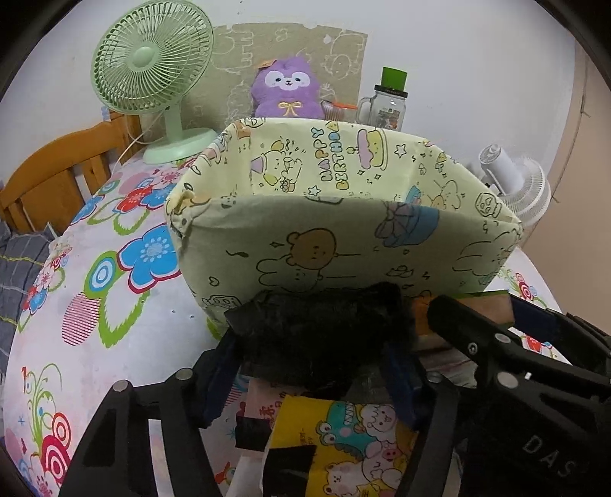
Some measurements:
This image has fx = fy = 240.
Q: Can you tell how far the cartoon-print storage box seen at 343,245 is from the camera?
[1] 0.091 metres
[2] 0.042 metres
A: 1
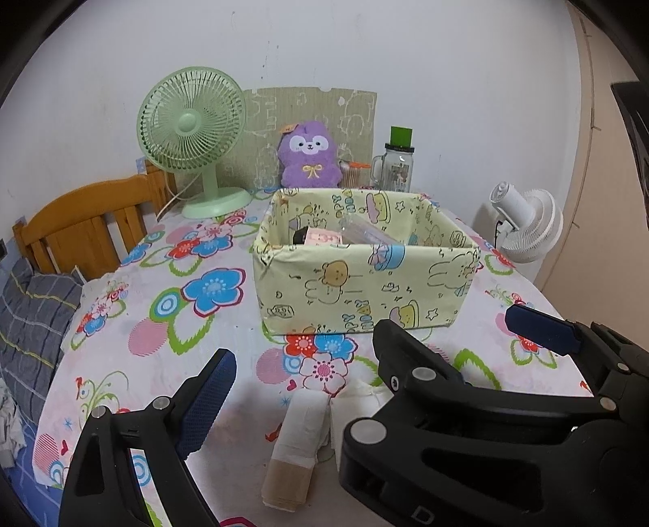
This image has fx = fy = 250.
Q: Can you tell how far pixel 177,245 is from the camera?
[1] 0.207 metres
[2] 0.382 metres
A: 2
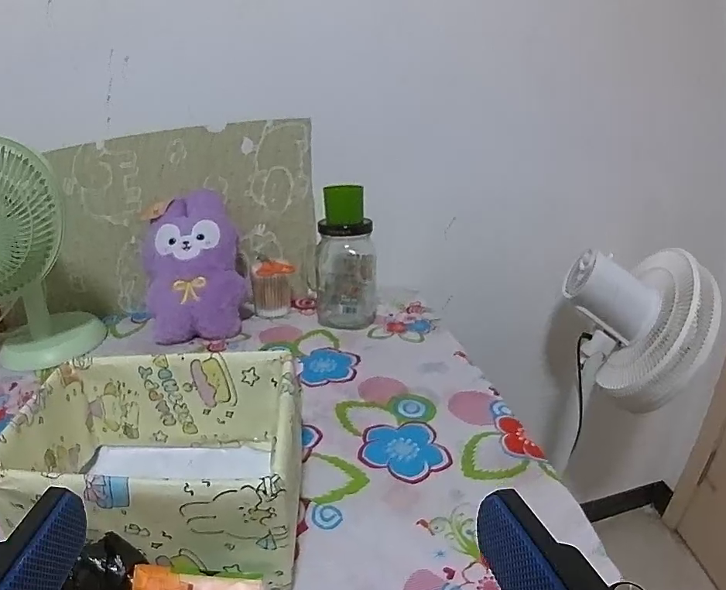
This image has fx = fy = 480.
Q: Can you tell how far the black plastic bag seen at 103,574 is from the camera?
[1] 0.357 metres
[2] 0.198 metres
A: 2
